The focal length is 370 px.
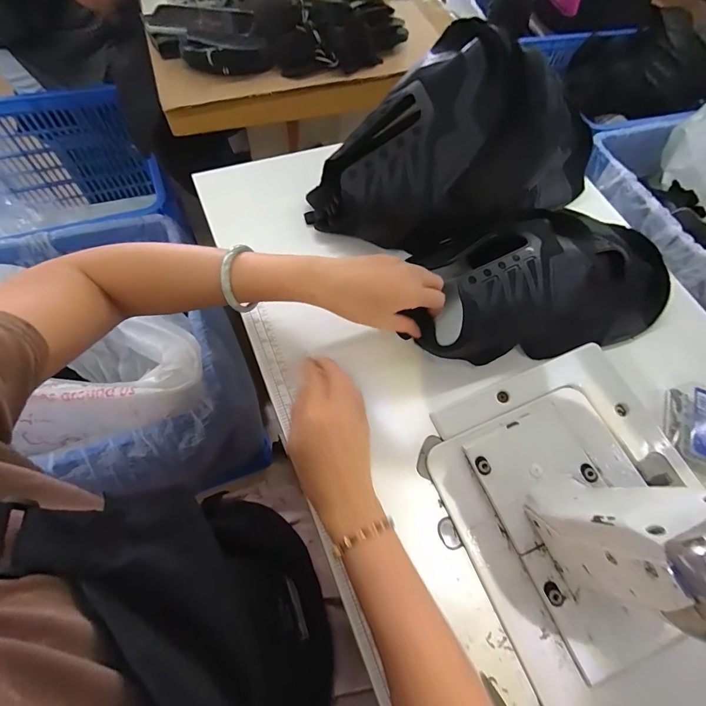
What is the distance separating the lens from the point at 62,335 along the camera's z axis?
0.299 m

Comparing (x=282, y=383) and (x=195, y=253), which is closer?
(x=195, y=253)

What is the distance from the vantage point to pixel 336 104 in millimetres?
614

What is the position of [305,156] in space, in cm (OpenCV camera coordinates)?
(-6.6, -27.0, 51.0)

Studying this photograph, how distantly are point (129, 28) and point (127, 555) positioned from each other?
1034mm

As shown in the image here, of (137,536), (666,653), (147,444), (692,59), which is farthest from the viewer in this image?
(692,59)

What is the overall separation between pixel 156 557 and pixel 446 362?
31.3cm

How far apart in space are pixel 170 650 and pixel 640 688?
1.151 feet

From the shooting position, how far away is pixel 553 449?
351 mm

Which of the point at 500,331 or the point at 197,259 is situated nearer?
the point at 197,259

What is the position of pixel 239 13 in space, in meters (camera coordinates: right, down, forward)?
(-0.189, -0.567, 0.618)

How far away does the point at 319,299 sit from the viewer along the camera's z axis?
32.8 centimetres

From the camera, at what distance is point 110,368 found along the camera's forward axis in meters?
0.619

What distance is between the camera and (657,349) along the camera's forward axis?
436 mm

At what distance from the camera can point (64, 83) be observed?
0.810 m

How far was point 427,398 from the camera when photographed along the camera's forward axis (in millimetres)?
391

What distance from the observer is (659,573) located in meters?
0.195

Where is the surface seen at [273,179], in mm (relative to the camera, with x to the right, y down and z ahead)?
(-103, -224, 479)

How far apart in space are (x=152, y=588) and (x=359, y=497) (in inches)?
5.70

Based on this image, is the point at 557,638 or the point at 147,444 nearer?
the point at 557,638

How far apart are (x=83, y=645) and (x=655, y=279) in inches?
24.55

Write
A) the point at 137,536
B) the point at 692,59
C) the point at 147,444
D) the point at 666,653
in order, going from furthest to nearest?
1. the point at 692,59
2. the point at 147,444
3. the point at 666,653
4. the point at 137,536

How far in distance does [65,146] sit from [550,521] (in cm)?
119.9
